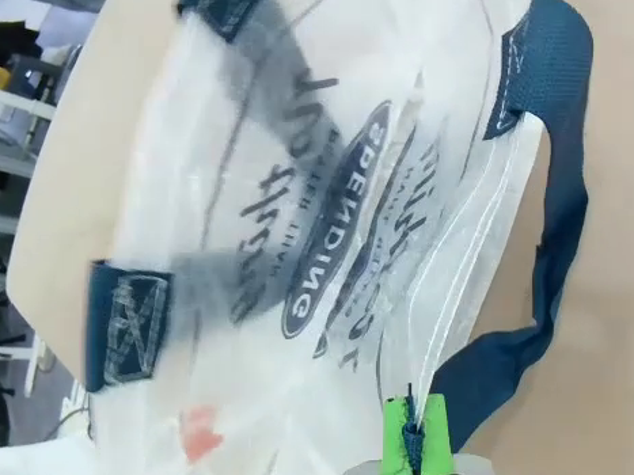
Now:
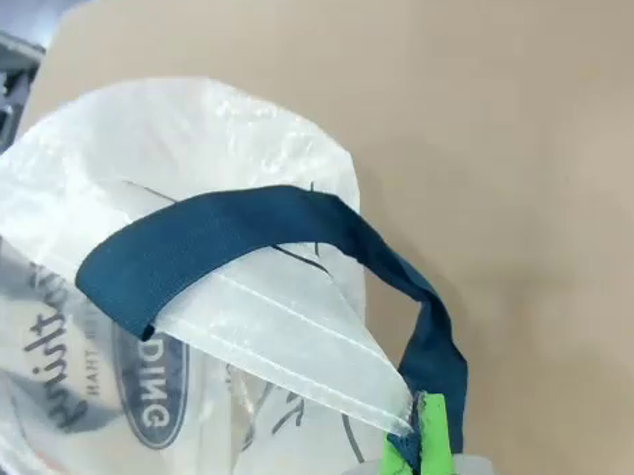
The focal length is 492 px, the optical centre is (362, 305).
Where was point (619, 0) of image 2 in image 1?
out of view
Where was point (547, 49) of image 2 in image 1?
[598, 4]
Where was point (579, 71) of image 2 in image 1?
[630, 29]
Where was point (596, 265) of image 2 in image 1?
[623, 241]
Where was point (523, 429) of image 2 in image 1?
[509, 416]
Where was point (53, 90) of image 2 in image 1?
[114, 23]
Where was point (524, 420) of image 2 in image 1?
[513, 406]
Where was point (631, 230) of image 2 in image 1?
out of view
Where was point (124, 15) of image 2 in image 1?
out of view
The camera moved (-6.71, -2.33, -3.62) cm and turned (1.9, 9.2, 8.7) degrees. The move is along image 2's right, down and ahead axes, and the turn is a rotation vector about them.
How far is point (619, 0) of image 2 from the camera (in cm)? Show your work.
Match in image 1: out of view, so can't triangulate
Depth by eye: about 36.2 cm
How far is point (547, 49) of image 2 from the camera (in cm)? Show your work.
Match in image 1: (598, 4)
Lens distortion: too large to triangulate
Depth by eye: about 37.9 cm
